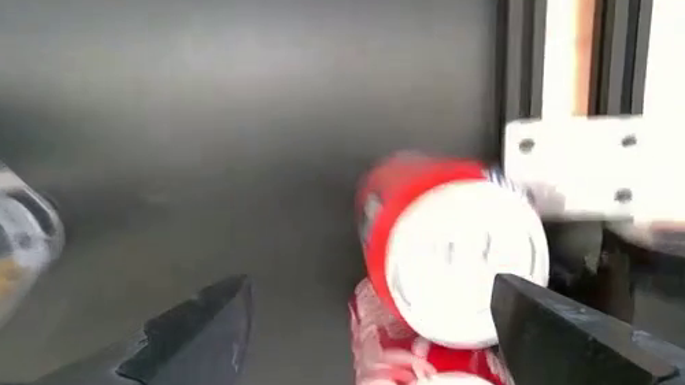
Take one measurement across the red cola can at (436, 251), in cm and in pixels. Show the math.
True size ≈ 6.5 cm
Opposite edges: (389, 307), (502, 176)
Apparent size = sqrt((502 - 389)^2 + (307 - 176)^2) = 173 px
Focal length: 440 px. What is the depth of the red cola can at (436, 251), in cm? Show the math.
Depth = focal length * true size / apparent size = 440 * 6.5 / 173 = 16.5 cm
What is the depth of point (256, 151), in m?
0.269
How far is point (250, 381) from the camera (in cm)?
30.0
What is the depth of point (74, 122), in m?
0.267
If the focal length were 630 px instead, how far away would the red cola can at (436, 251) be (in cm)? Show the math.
Depth = focal length * true size / apparent size = 630 * 6.5 / 173 = 23.7 cm
